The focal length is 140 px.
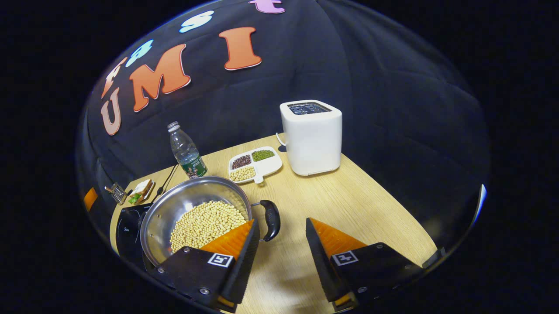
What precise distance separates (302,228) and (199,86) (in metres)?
0.656

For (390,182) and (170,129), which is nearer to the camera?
(170,129)

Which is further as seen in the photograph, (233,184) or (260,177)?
(260,177)

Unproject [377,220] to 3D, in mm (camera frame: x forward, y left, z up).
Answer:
(182, -174, -120)

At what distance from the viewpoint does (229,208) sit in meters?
0.261

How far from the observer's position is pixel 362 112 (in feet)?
2.030

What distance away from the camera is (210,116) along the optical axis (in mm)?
533

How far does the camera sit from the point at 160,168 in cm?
54.6

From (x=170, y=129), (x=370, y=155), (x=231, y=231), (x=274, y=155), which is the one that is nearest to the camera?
(x=231, y=231)

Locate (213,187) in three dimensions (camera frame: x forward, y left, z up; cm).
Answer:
(28.7, 14.9, -6.8)

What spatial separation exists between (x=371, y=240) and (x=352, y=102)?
774mm

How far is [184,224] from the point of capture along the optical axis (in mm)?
225

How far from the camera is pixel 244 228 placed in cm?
11.9

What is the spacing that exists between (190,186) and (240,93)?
18.53 inches

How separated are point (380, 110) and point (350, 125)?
0.233 meters

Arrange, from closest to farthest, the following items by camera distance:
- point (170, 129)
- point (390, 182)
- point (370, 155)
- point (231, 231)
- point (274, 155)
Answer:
1. point (231, 231)
2. point (170, 129)
3. point (274, 155)
4. point (390, 182)
5. point (370, 155)

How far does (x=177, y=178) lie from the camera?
435 millimetres

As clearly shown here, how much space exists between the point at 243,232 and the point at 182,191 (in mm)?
261

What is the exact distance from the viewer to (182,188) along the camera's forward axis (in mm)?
275

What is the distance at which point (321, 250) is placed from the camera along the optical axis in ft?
0.266

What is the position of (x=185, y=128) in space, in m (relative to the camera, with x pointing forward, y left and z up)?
(0.512, 0.426, 0.163)

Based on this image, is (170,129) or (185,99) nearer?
(170,129)

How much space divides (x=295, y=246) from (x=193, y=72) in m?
0.724
